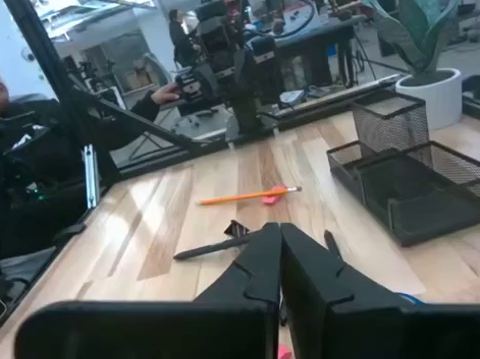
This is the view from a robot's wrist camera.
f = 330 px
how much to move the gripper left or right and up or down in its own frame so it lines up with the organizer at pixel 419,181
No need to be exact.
Shift 8 in right and 4 in down.
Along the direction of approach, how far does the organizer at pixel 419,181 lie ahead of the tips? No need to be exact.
11 in ahead.
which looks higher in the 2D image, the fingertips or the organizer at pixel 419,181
The organizer at pixel 419,181 is higher in the 2D image.
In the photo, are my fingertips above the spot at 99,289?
Yes.
